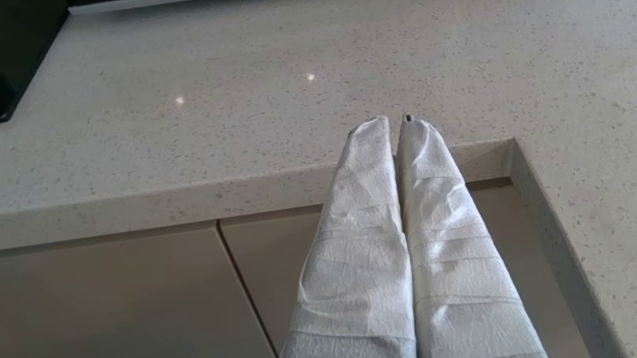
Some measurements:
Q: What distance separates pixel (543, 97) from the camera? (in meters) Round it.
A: 0.35
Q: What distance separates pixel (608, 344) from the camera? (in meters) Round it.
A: 0.24
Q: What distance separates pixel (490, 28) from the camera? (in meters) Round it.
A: 0.42
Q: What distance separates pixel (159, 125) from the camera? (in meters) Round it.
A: 0.40
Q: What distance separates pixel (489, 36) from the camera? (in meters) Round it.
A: 0.41
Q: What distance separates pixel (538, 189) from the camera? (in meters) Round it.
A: 0.31
